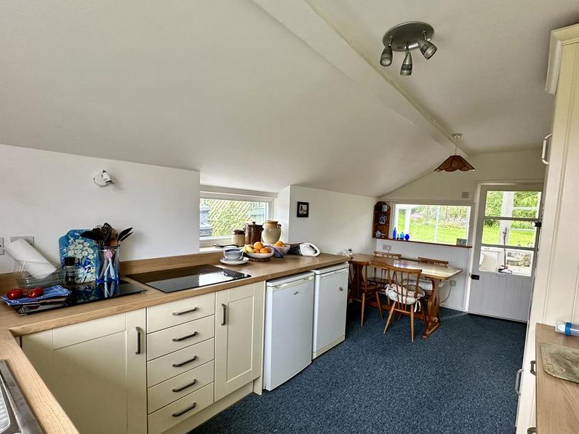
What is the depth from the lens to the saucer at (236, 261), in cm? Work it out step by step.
Edges: (219, 261), (248, 261)
Physical span parallel to the image plane ≈ 24.1 cm
Span in the image = 248 - 219 = 29 px
Focal length ≈ 290 px
Distance from the camera = focal length × physical span / span in the image = 290 × 24.1 / 29 = 241.0 cm
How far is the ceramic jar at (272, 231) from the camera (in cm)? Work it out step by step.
Edges: (271, 220), (271, 244)
Physical span parallel to the image plane ≈ 25.1 cm
Span in the image = 244 - 220 = 24 px
Distance from the camera = focal length × physical span / span in the image = 290 × 25.1 / 24 = 303.3 cm
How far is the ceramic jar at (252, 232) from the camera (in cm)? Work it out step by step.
Edges: (253, 222), (253, 243)
Physical span parallel to the image plane ≈ 21.8 cm
Span in the image = 243 - 222 = 21 px
Distance from the camera = focal length × physical span / span in the image = 290 × 21.8 / 21 = 301.0 cm
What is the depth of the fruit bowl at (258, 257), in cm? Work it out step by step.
Edges: (244, 255), (273, 256)
Physical span parallel to the image plane ≈ 26.2 cm
Span in the image = √((273 - 244)² + (256 - 255)²) = 29 px
Distance from the camera = focal length × physical span / span in the image = 290 × 26.2 / 29 = 262.0 cm
